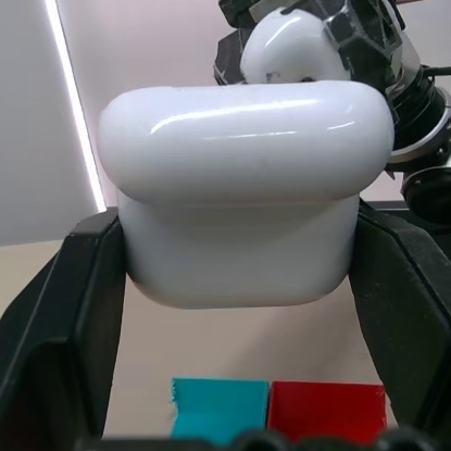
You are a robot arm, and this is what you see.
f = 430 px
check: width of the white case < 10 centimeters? yes
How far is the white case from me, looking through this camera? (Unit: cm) 7.4
